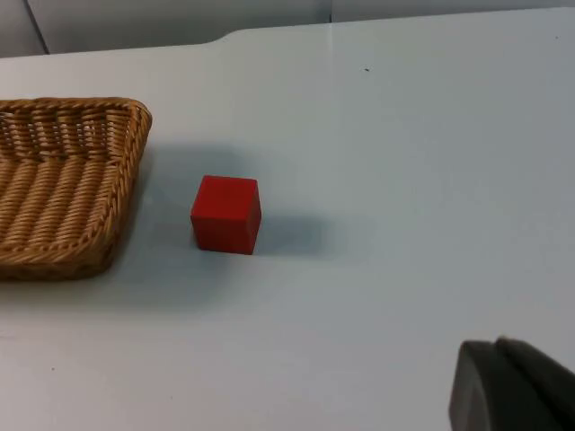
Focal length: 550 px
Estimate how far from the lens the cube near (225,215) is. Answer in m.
0.452 meters
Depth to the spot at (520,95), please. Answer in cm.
61.3 centimeters
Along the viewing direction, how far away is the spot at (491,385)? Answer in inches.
3.8 inches
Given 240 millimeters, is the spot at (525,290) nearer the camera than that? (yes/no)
no
